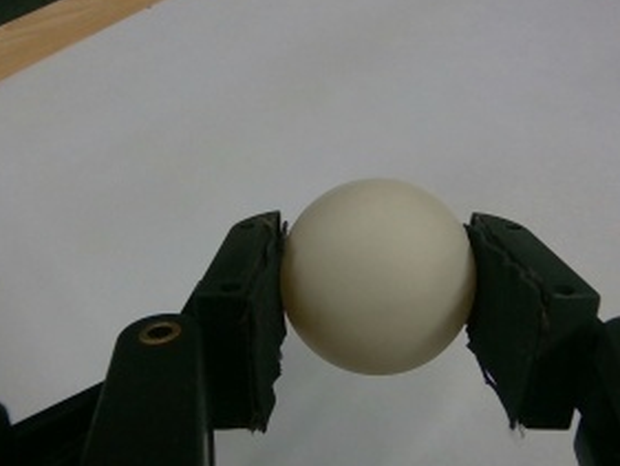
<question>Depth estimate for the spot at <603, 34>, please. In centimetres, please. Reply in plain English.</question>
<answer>The spot at <603, 34> has a depth from the camera of 33.3 cm.</answer>
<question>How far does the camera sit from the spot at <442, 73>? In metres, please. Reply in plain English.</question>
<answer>The spot at <442, 73> appears at a camera distance of 0.314 m.</answer>
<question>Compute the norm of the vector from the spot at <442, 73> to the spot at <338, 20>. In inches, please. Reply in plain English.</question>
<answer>In the real scene, the spot at <442, 73> and the spot at <338, 20> are separated by 3.6 in, point to point.</answer>
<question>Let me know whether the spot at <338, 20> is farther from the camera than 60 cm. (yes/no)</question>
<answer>no</answer>
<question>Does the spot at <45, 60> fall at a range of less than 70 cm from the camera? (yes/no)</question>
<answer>yes</answer>
